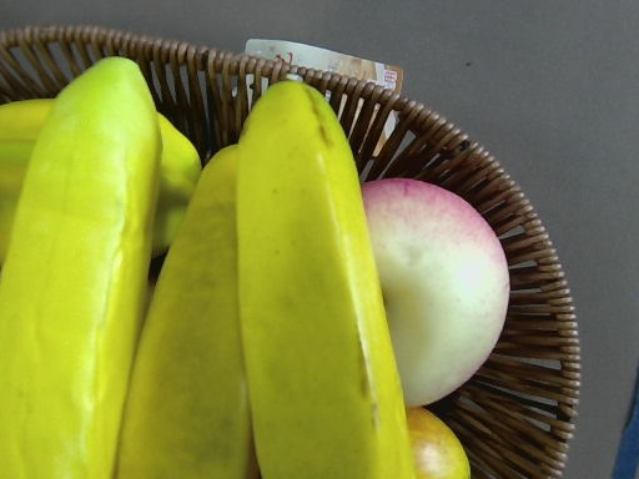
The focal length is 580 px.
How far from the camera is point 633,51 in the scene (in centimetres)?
25.8

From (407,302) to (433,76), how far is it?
0.131 m

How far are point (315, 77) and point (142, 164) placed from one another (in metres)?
0.082

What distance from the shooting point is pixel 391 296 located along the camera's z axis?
0.179 meters

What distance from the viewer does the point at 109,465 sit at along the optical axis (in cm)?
15.9

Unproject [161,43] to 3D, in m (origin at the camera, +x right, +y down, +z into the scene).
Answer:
(-0.061, -0.076, 0.227)

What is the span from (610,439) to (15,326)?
0.244 m

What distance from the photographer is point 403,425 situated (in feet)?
0.506

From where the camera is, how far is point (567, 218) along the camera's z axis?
0.259 meters

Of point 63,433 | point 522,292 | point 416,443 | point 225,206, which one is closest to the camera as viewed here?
point 63,433

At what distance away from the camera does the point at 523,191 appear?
0.853 feet

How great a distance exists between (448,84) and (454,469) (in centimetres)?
16.6

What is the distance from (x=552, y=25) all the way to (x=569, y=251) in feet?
0.340

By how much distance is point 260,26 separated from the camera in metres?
0.271

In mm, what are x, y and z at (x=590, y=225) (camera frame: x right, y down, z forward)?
(123, -7, 258)

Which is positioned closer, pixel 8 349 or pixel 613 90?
pixel 8 349

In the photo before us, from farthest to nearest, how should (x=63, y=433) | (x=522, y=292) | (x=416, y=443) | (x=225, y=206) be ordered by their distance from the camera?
(x=522, y=292) > (x=416, y=443) > (x=225, y=206) > (x=63, y=433)

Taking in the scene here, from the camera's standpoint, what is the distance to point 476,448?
23.8cm

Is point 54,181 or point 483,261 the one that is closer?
point 54,181

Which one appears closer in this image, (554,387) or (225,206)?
(225,206)

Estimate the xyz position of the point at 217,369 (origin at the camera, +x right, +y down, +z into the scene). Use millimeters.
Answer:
(-29, 37, 163)

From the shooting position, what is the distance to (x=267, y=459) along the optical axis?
0.150 metres

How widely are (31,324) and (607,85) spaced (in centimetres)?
24.9
